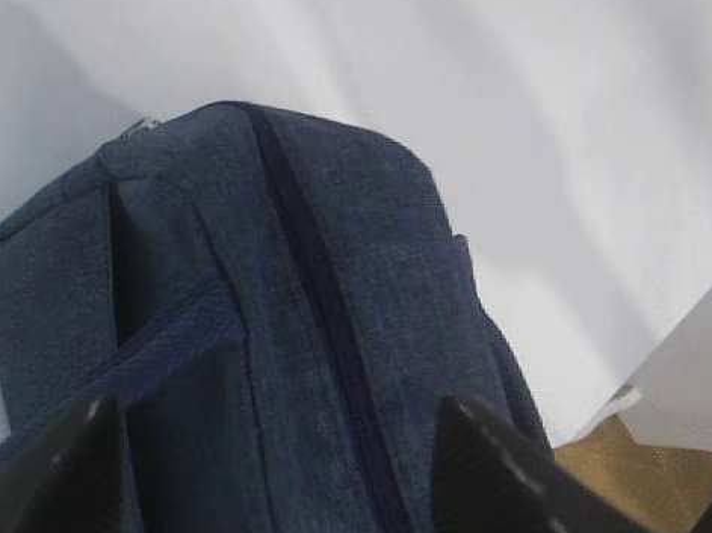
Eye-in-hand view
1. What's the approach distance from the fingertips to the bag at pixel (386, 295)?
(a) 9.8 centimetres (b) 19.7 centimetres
a
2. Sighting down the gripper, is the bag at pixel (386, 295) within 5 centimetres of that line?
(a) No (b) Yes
b
